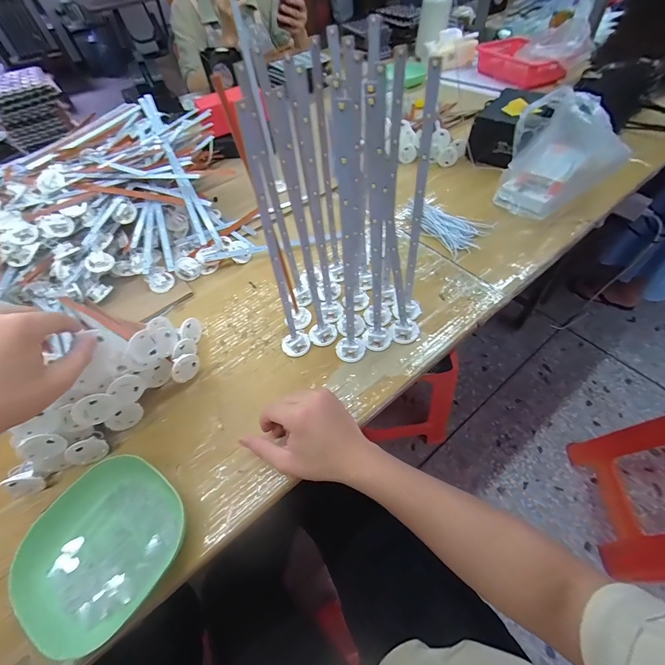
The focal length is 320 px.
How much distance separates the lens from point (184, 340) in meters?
0.430

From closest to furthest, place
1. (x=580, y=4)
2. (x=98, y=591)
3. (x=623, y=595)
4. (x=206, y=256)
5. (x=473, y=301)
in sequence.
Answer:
(x=623, y=595) → (x=98, y=591) → (x=473, y=301) → (x=206, y=256) → (x=580, y=4)

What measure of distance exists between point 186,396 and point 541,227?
2.081ft

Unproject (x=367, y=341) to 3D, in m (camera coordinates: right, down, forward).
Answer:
(0.047, 0.012, 0.430)

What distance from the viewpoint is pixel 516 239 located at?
55.4 cm

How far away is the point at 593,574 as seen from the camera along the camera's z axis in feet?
0.887

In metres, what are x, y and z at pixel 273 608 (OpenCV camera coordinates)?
(-0.100, 0.465, 0.536)

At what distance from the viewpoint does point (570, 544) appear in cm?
91.8

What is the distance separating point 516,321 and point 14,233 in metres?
1.495

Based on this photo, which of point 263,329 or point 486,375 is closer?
point 263,329

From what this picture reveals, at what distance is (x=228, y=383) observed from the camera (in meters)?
0.420

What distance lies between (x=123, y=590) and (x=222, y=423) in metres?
0.169

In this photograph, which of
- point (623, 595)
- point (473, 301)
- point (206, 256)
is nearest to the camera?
point (623, 595)

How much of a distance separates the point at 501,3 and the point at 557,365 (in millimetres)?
1530

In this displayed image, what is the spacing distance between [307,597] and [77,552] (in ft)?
1.288

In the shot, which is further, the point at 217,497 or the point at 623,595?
the point at 217,497

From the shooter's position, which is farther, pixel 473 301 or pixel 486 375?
pixel 486 375

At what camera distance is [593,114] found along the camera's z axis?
466 mm

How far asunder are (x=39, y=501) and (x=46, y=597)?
0.112 meters

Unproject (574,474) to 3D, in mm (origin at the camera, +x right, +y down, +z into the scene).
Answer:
(770, 450, 1011)

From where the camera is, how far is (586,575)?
26.7cm

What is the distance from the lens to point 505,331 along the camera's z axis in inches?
52.43

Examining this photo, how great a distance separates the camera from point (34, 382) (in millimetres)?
240
